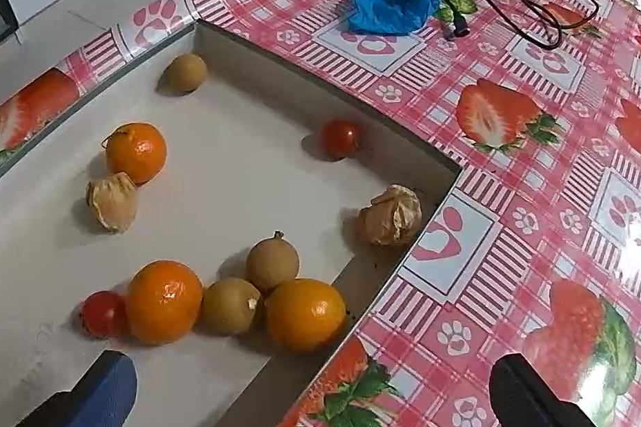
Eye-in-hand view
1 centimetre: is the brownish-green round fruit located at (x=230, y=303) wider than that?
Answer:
yes
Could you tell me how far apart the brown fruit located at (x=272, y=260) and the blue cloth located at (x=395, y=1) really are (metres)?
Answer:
Around 0.276 metres.
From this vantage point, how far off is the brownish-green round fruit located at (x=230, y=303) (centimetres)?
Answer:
Maybe 18.1 centimetres.
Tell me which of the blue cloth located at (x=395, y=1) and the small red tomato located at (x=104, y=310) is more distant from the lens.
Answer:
It would be the blue cloth.
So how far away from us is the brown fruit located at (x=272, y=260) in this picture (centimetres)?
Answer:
Around 19.2 centimetres.
